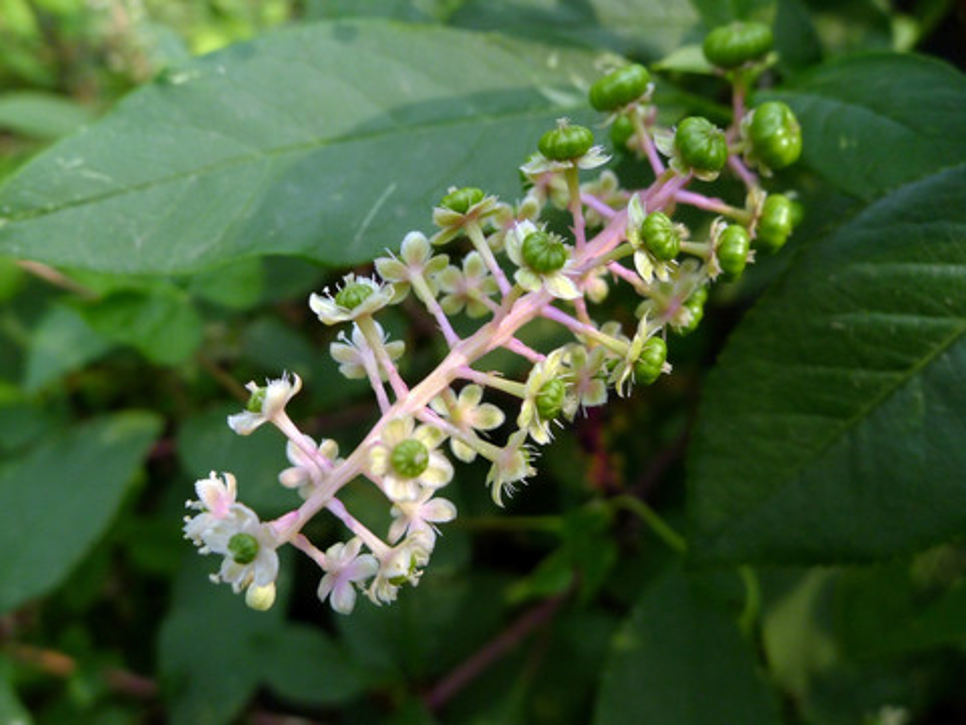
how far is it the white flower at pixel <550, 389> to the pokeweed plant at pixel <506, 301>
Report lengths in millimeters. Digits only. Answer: 11
